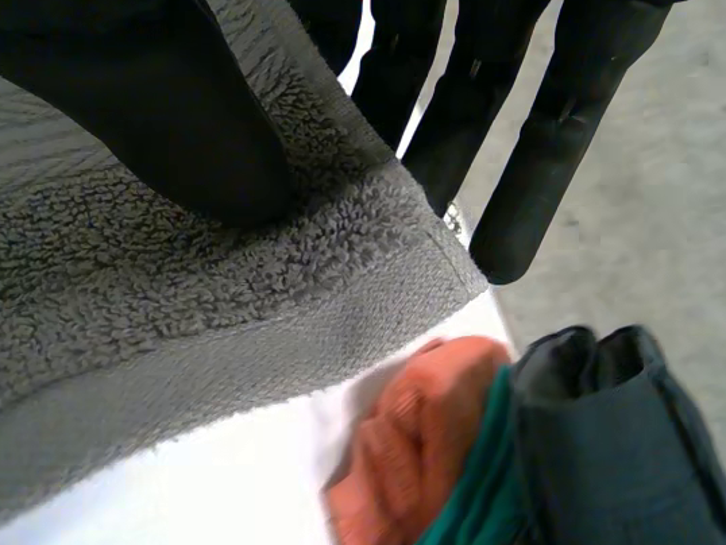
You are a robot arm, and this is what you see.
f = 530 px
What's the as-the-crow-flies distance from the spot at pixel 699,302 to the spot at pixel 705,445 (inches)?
16.9 inches

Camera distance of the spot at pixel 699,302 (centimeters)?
53.7 centimeters

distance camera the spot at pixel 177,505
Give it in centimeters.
18.3 centimeters

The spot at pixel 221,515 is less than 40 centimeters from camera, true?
Yes

